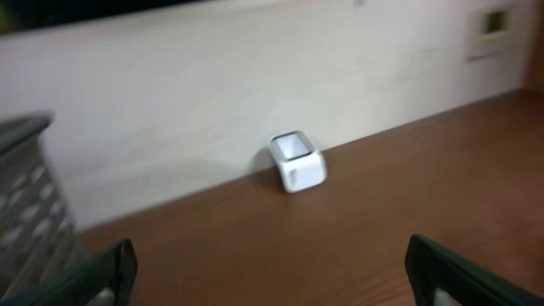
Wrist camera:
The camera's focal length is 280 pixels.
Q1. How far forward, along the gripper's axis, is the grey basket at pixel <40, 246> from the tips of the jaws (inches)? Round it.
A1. 5 inches

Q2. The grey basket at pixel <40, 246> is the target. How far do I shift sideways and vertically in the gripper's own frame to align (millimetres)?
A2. Left 215 millimetres, down 116 millimetres

